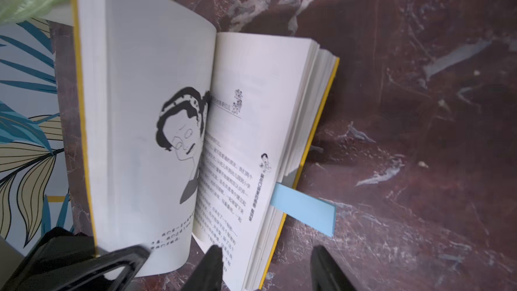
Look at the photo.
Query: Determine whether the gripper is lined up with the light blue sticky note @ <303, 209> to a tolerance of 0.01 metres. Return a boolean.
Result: False
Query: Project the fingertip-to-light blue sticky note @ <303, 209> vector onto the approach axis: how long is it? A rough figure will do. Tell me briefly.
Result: 0.04 metres.
